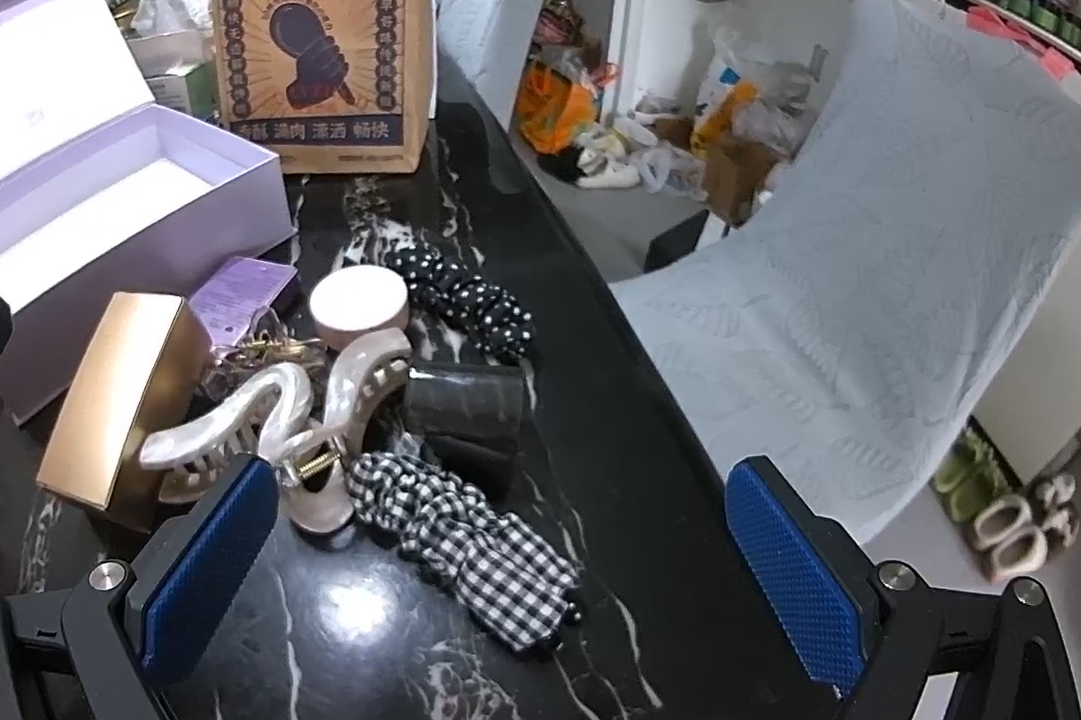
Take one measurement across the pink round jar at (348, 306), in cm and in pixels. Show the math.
True size ≈ 4.9 cm
Edges: (314, 319), (405, 286)
Apparent size = √((405 - 314)² + (319 - 286)²) = 97 px
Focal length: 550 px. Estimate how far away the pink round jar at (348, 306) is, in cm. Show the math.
Depth = focal length × true size / apparent size = 550 × 4.9 / 97 = 27.8 cm
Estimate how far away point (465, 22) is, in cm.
68.8
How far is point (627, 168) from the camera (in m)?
1.886
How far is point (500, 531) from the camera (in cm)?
18.0
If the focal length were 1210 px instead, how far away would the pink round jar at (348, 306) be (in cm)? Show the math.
Depth = focal length × true size / apparent size = 1210 × 4.9 / 97 = 61.1 cm
